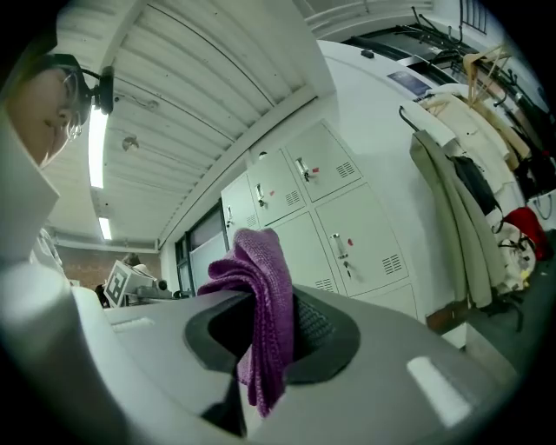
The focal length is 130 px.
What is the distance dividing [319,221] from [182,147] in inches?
78.53

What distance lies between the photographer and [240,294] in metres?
0.082

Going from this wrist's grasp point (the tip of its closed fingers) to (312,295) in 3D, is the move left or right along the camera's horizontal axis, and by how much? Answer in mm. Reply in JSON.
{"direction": "right", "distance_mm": 33}

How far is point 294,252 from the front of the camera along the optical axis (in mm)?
626

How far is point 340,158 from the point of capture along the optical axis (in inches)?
22.74

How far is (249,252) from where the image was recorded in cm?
9.3

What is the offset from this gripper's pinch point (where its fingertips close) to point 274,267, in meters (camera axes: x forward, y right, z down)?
(-0.019, 0.006, -0.020)

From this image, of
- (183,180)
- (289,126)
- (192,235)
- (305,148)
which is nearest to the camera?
(305,148)

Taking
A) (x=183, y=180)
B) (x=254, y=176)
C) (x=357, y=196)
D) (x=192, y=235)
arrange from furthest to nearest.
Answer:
(x=192, y=235)
(x=183, y=180)
(x=254, y=176)
(x=357, y=196)

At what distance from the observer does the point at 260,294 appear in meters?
0.083

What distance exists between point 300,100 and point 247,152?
960 mm

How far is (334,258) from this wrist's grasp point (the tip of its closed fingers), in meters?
0.511

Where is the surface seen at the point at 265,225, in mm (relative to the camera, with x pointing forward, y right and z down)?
(741, -59, 37)

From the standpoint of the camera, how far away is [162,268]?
3.249m

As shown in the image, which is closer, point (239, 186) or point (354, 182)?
point (354, 182)

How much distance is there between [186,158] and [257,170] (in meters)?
1.567

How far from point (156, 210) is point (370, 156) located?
146.79 inches

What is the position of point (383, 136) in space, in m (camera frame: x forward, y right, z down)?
(0.809, 0.907, -0.691)

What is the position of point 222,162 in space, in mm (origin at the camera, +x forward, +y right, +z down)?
(1853, -816, -864)

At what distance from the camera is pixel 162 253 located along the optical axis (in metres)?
3.365

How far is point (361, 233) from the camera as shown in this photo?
19.19 inches

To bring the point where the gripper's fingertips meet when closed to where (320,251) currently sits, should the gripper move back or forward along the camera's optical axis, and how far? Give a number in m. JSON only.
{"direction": "forward", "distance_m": 0.458}

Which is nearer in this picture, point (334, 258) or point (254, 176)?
point (334, 258)

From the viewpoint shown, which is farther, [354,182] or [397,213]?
[397,213]

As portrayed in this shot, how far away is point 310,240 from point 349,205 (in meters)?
0.237

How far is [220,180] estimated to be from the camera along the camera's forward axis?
6.356 ft

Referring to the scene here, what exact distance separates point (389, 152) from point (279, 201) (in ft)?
3.229
